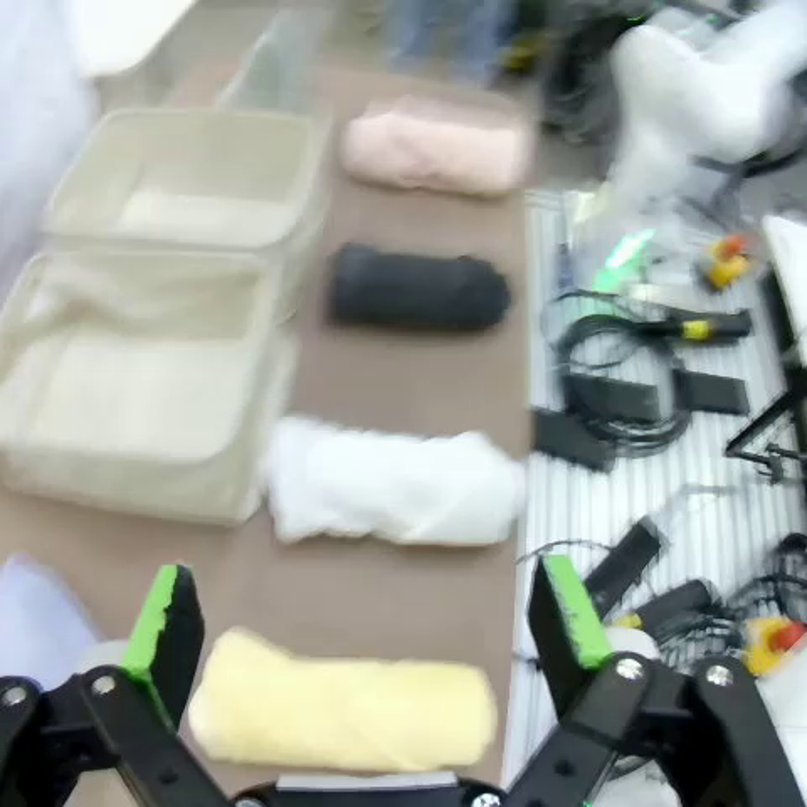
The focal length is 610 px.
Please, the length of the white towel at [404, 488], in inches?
~8.9 in.
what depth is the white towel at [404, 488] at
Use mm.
~522 mm.
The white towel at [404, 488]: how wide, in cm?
~9.7 cm.
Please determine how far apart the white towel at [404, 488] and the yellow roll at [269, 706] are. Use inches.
~8.5 in.
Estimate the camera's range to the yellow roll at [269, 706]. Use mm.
~439 mm.
